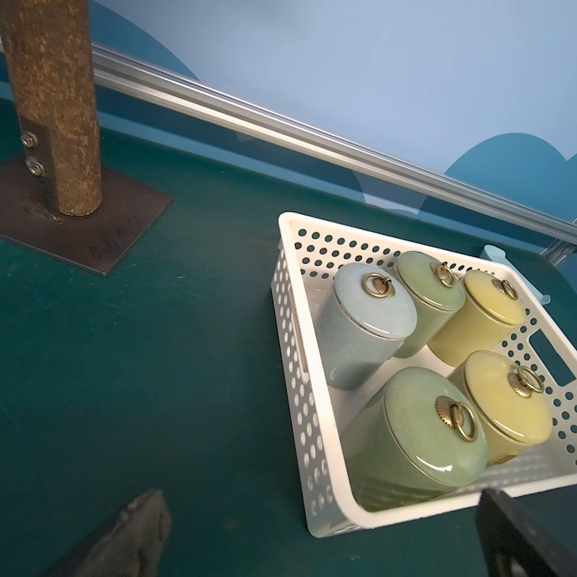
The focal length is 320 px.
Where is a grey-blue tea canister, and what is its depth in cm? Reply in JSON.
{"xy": [366, 321], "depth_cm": 24.5}
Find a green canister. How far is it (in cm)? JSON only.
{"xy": [414, 443], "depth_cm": 19.1}
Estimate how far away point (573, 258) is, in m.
0.772
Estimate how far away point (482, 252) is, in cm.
57.8
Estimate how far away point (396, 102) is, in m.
0.482
